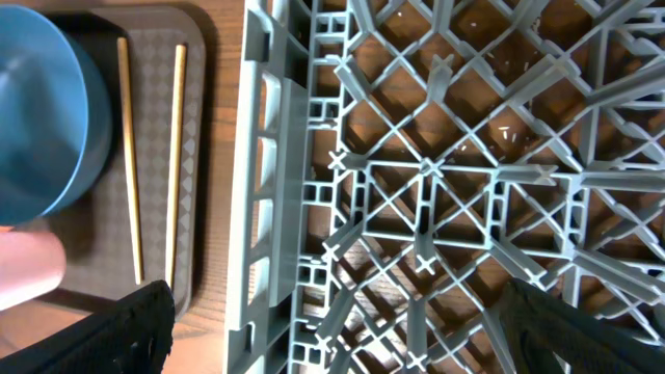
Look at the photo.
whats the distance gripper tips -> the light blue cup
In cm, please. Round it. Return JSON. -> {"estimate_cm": 41}
